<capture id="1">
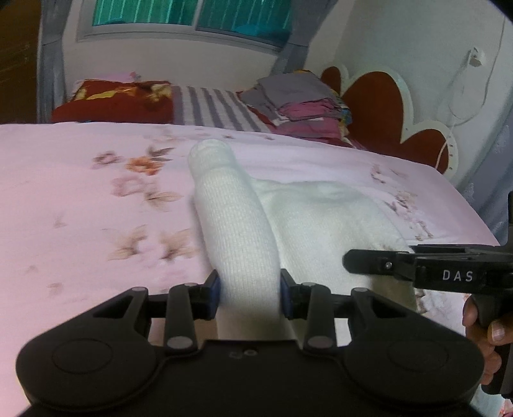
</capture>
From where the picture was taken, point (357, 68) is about 55.1 inches away.
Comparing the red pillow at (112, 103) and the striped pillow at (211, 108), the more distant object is the striped pillow.
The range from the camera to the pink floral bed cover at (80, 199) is 9.9 inches.
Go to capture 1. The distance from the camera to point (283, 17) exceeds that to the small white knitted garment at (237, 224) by 46.7 inches.
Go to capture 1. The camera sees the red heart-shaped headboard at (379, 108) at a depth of 48.9 inches.
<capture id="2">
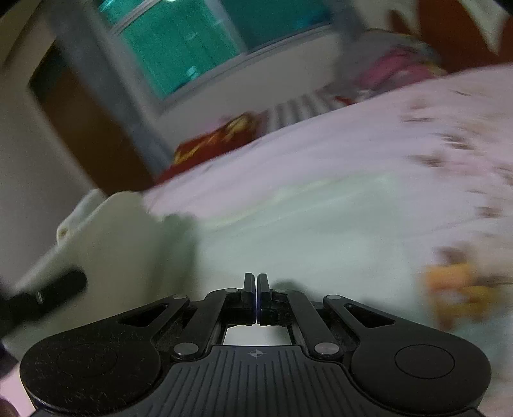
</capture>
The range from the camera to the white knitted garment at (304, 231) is 8.5 inches.
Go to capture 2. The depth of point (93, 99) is 58.0 inches.
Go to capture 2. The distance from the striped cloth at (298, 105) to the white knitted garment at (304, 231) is 54.2 inches.
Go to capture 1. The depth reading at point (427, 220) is 19.3 inches.
